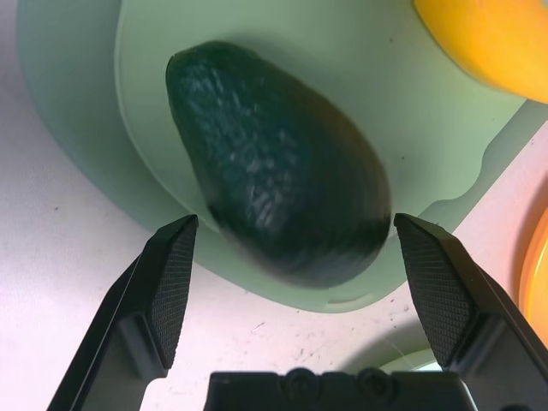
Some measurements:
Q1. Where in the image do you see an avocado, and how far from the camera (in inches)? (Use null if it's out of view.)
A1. (278, 192), 4.0 inches

